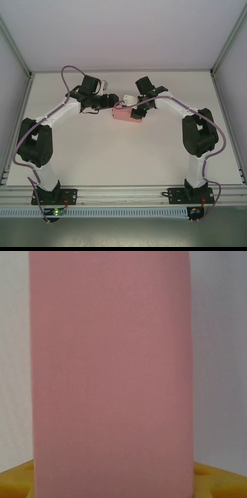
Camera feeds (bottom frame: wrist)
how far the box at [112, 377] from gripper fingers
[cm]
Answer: 4.8
